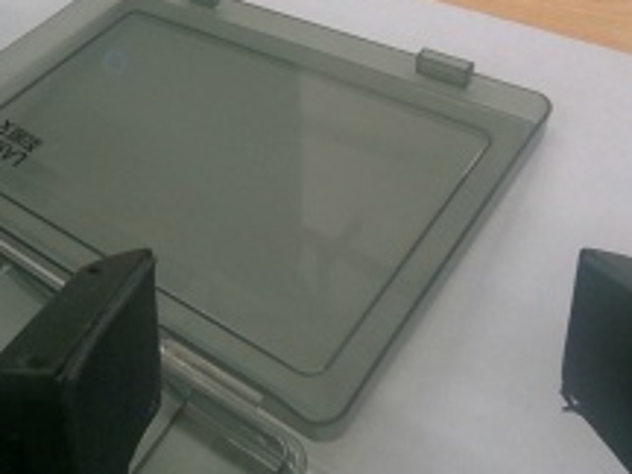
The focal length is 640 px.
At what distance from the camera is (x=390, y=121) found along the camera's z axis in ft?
0.763

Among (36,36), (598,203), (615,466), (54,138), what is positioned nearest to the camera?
(615,466)

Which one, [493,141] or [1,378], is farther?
[493,141]

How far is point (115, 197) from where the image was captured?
236 mm

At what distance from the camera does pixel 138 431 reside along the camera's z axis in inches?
3.49

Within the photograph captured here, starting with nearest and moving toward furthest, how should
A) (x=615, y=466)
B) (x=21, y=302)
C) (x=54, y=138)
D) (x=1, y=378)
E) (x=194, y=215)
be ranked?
(x=1, y=378) → (x=615, y=466) → (x=21, y=302) → (x=194, y=215) → (x=54, y=138)

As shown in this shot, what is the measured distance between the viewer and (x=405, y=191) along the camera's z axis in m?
0.216

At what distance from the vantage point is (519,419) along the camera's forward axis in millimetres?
171

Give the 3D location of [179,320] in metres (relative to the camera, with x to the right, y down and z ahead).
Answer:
(-0.044, 0.027, 0.205)

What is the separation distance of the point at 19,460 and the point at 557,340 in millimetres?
151

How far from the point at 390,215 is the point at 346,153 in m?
0.031

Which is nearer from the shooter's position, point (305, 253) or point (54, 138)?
point (305, 253)

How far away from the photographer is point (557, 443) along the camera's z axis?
0.545ft

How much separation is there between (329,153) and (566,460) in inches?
4.93

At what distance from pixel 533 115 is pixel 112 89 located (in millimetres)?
167

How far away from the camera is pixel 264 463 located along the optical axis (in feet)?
0.573

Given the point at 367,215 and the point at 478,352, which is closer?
the point at 478,352

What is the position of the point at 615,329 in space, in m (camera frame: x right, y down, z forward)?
(0.042, 0.013, 0.089)

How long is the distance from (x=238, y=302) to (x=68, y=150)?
10.4cm

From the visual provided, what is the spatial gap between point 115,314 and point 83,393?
0.013m

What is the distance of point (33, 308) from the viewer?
184mm

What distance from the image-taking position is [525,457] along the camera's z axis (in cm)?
16.5

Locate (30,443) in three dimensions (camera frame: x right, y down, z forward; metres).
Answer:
(-0.031, 0.022, 0.067)
